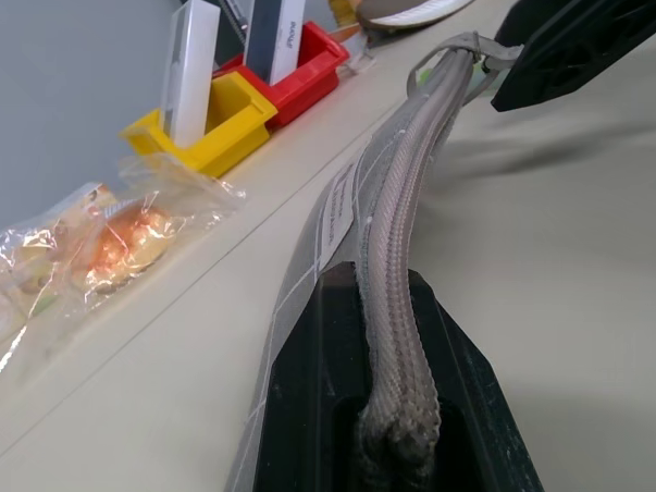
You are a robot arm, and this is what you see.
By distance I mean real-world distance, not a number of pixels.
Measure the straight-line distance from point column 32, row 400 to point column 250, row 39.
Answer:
about 45.5 cm
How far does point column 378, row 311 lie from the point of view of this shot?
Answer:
about 6.7 cm
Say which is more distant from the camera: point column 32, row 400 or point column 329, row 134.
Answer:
point column 329, row 134
